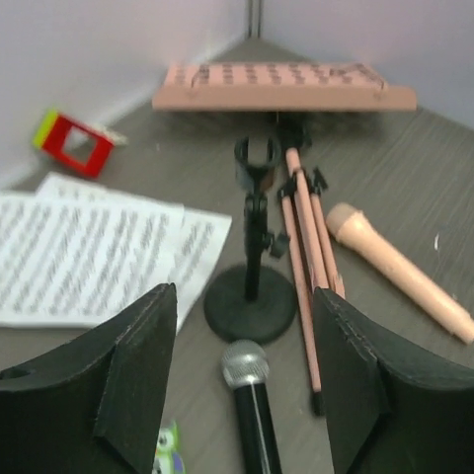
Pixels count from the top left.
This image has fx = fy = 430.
If the gripper visits the beige-pink microphone and then comes home, is the homeward part of the trip rightward as seen from the wrist camera?

No.

Which side of the photo is the beige-pink microphone on, left or right?

Right.

